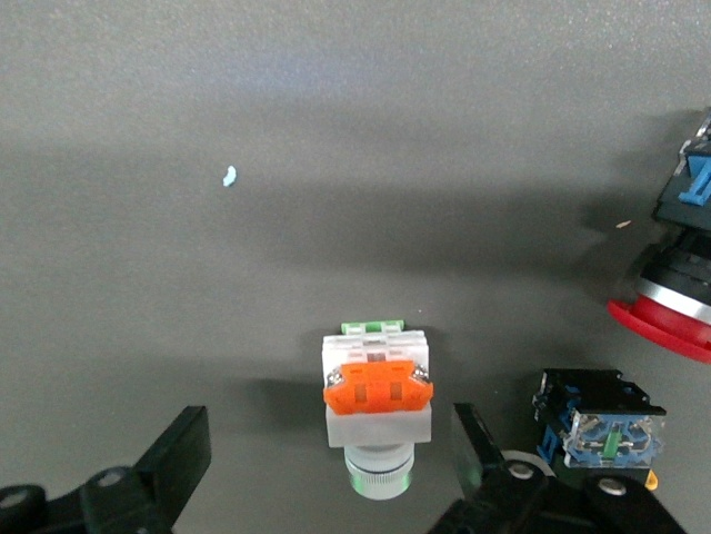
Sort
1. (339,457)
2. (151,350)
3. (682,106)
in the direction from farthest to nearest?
1. (339,457)
2. (151,350)
3. (682,106)

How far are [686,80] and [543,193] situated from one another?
2.15 inches

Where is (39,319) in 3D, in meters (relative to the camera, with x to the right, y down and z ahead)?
(-0.124, 0.019, 0.165)

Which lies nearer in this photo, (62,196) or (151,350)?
(62,196)

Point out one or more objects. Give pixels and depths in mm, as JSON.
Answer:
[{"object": "whitish square green button", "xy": [376, 395], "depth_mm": 146}]

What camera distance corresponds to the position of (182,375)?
0.176 meters

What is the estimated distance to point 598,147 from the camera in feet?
0.477

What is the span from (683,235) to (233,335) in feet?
0.536

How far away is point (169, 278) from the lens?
0.524 feet

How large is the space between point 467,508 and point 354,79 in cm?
12.2

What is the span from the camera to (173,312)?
16.5 cm

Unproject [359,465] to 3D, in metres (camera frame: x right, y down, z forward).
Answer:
(0.000, 0.072, 0.160)

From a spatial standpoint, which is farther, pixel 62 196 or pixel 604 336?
pixel 604 336

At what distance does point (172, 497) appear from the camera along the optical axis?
0.400ft

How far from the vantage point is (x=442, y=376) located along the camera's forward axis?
0.585 ft

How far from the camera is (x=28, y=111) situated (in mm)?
138

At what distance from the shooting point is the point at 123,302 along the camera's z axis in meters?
0.163

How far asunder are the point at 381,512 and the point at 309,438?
0.186 feet
